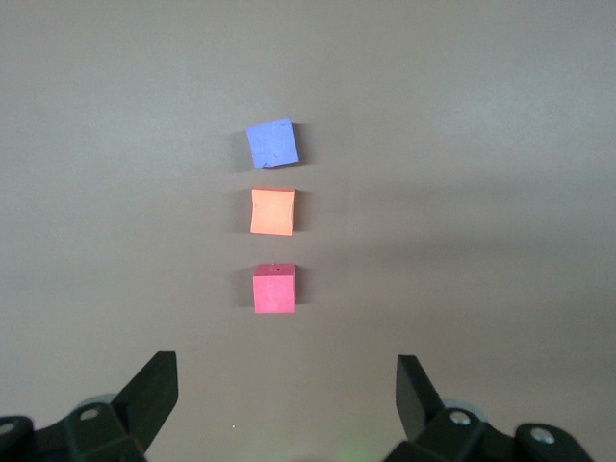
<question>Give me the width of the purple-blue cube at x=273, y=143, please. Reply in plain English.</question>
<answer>That'd be about 6.3 cm.</answer>
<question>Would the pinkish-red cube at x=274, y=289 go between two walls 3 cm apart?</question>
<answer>nope</answer>
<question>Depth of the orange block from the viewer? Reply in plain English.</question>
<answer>It's roughly 54.4 cm from the lens.</answer>
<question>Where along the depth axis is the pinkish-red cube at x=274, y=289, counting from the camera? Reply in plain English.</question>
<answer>About 55.7 cm.</answer>
